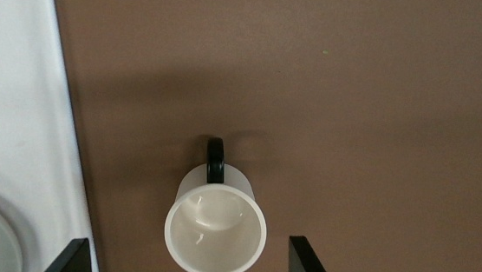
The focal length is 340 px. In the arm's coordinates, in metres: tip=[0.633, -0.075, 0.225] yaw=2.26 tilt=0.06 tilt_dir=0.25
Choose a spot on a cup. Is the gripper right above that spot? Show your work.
Cup: pixel (214, 231)
Spot straight below the gripper: (204, 145)
Error right in the image ≈ 0.010 m
Error up in the image ≈ -0.112 m
Image right, in the arm's axes = (cos(yaw), sin(yaw)) = (cos(2.26), sin(2.26)) = (-0.636, 0.772)
Image up, in the arm's axes = (-sin(yaw), cos(yaw)) = (-0.772, -0.636)
Move = error right * image right + error up * image up = 0.010 * (-0.636, 0.772) + (-0.112) * (-0.772, -0.636) = (0.080, 0.079) m
New position = tip + move = (0.633, -0.075) + (0.080, 0.079) = (0.713, 0.004) m
Distance to move = sqrt(0.080^2 + 0.079^2) = 0.112 m
Lined up (within 0.02 m)? 0.112 >= 0.02, so no
